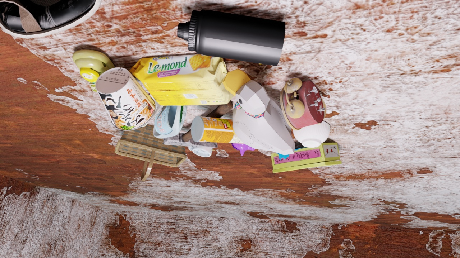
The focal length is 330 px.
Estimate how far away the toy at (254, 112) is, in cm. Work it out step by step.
Edges: (236, 69), (270, 151)
Real size: about 22.7 cm
Size in pixels = sqrt((270 - 236)^2 + (151 - 69)^2) = 89 px
Depth = focal length * real size / size in pixels = 330 * 22.7 / 89 = 84.2 cm
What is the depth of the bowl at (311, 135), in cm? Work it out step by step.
Edges: (294, 136), (330, 126)
Real size: about 11.9 cm
Size in pixels = sqrt((330 - 294)^2 + (136 - 126)^2) = 37 px
Depth = focal length * real size / size in pixels = 330 * 11.9 / 37 = 106.1 cm
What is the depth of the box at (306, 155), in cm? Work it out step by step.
Edges: (271, 161), (338, 152)
Real size: about 24.4 cm
Size in pixels = sqrt((338 - 271)^2 + (161 - 152)^2) = 68 px
Depth = focal length * real size / size in pixels = 330 * 24.4 / 68 = 118.4 cm
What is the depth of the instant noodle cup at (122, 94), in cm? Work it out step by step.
Edges: (112, 68), (142, 126)
Real size: about 16.5 cm
Size in pixels = sqrt((142 - 112)^2 + (126 - 68)^2) = 65 px
Depth = focal length * real size / size in pixels = 330 * 16.5 / 65 = 83.8 cm
